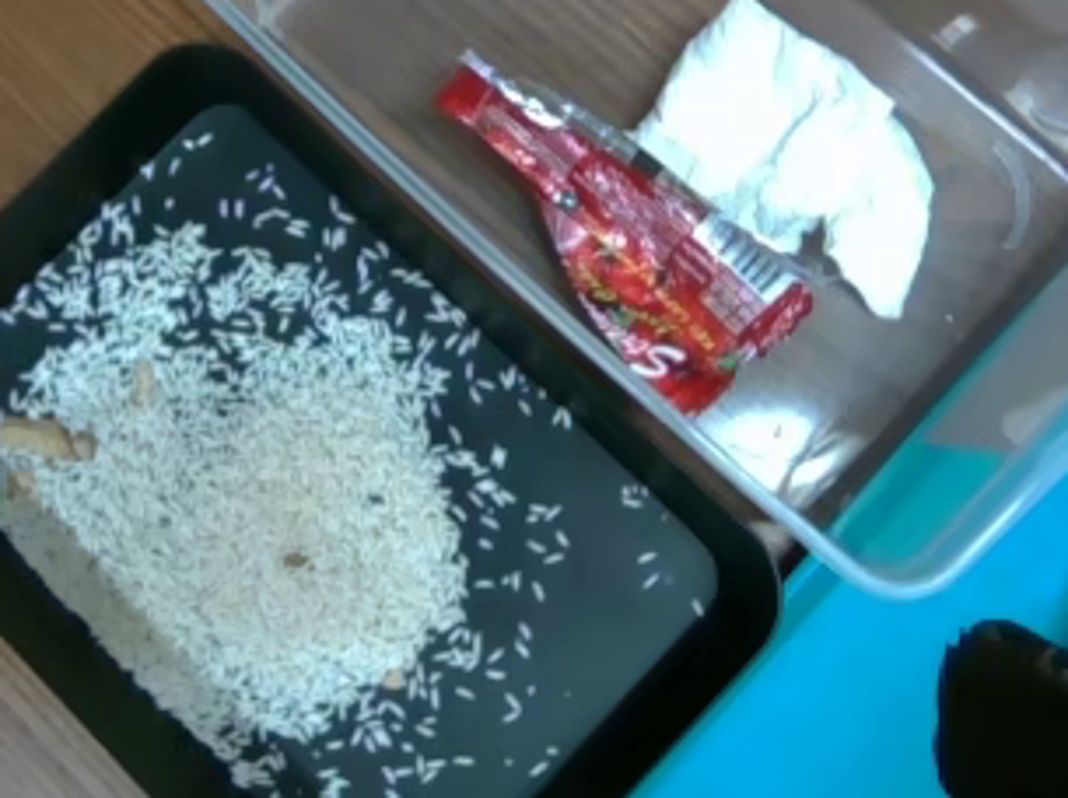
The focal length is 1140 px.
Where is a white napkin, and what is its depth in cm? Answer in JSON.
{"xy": [768, 127], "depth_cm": 37.2}
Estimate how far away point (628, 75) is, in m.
0.415
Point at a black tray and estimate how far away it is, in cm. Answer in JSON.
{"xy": [201, 103], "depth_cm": 41.9}
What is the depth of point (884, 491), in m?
0.367
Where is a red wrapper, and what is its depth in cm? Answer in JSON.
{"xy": [691, 295], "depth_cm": 36.3}
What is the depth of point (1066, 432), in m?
0.292
